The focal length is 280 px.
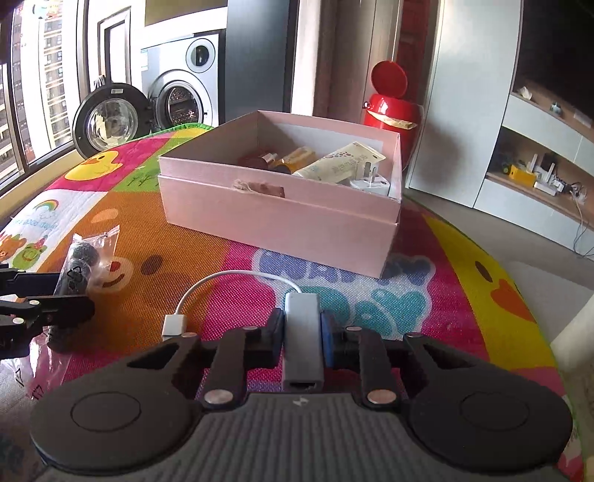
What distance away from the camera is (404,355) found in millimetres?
82

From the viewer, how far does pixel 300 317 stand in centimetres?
12.5

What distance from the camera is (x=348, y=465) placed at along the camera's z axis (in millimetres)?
37

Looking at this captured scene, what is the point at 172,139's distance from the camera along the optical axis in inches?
17.06

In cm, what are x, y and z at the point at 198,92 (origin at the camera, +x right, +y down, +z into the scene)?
(-51.6, -79.8, 116.2)

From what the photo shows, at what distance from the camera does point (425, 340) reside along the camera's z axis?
0.083 m

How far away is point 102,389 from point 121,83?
5.560 ft

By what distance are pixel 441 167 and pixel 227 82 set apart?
1.232 m

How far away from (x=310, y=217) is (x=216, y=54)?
4.171 feet

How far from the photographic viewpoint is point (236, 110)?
118.0 centimetres

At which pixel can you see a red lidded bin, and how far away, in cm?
(389,108), 96.8 cm

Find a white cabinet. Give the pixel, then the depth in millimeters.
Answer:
[471,104], 1109 millimeters

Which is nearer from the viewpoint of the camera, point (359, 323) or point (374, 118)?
point (359, 323)

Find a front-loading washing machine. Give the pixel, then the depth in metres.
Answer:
(185,85), 1.158 metres

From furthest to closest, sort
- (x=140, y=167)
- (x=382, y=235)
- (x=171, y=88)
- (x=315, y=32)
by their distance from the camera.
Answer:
(x=171, y=88)
(x=315, y=32)
(x=140, y=167)
(x=382, y=235)

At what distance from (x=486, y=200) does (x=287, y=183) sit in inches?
65.57

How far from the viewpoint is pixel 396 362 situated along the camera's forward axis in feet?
0.278

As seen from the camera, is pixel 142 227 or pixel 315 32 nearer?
pixel 142 227

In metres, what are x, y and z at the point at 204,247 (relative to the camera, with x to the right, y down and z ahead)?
(-0.080, -0.002, 0.221)

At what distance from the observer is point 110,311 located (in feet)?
0.524
